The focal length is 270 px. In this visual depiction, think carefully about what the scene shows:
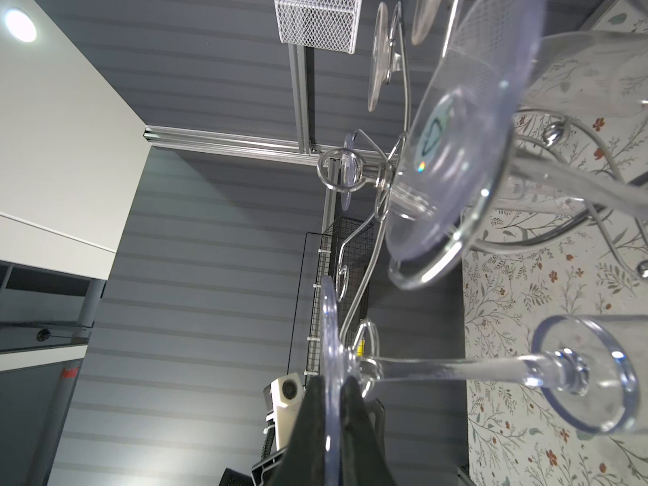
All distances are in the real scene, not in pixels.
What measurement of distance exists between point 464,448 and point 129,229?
1.022 metres

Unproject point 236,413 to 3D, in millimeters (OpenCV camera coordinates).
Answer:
(-209, 383, 671)

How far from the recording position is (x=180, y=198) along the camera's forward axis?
0.805 metres

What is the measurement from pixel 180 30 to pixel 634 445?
0.887m

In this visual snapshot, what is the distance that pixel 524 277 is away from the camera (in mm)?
480

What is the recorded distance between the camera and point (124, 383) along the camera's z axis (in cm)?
68.3

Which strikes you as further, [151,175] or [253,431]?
[151,175]

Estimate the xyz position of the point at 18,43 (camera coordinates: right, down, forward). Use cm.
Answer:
(-128.6, -79.5, 118.2)

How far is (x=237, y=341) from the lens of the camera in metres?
0.710

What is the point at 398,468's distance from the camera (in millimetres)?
648

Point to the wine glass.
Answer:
[443, 369]

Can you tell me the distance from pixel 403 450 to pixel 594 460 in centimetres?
41.4

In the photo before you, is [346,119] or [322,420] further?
[346,119]

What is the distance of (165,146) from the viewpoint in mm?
836

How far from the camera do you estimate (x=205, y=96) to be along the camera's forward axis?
68.5 centimetres

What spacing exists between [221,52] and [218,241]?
429mm

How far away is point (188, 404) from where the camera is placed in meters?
0.674
